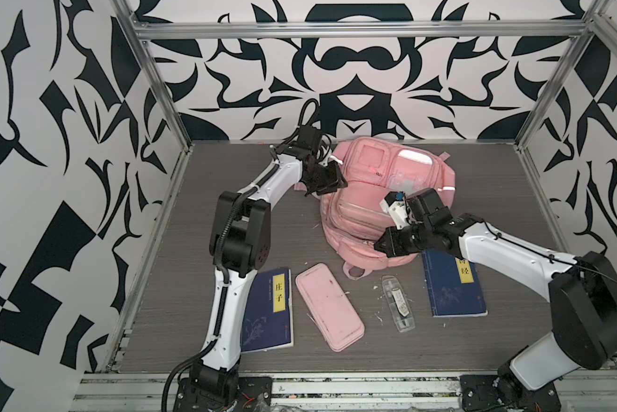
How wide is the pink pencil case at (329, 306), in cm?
9.4
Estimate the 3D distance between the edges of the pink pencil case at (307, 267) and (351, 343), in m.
0.207
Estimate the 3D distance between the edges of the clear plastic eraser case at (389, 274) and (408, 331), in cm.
13.8
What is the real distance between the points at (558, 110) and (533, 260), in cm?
78.3
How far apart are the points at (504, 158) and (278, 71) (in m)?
0.825
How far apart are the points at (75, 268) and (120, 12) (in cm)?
62.5
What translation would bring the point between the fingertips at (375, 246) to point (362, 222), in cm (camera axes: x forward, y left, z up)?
8.4, 2.8, 4.8
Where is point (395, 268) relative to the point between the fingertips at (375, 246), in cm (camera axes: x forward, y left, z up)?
4.9, -5.7, -6.8
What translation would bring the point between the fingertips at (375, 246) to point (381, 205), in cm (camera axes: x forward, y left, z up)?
-3.0, -1.1, 10.2
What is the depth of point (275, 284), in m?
0.893
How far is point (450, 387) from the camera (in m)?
0.769
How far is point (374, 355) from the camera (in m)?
0.815
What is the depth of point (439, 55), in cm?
104.4
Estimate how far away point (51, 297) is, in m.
0.703
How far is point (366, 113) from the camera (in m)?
1.195
